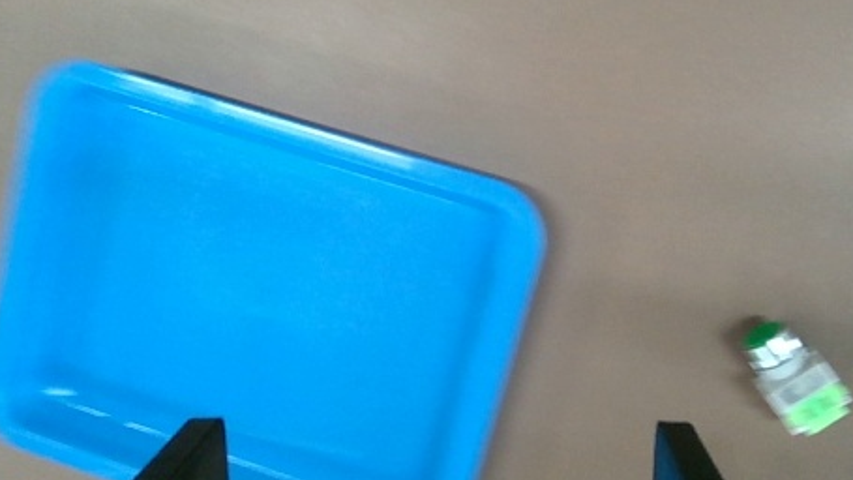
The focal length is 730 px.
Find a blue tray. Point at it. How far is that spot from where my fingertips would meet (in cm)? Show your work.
Where the fingertips would meet: pixel (440, 462), depth ≈ 16.4 cm
Blue tray: pixel (306, 284), depth ≈ 47.5 cm
Forward = object depth - fingertip depth = 47.5 - 16.4 = 31.1 cm
Right of the fingertips ≈ -10.7 cm
Down from the fingertips ≈ 0.1 cm
Straight-line distance = √(forward² + right² + down²) = √(31.1² + (-10.7)² + 0.1²) = 32.9 cm
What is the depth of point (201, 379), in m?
0.491
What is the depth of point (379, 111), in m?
0.458
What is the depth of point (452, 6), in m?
0.446
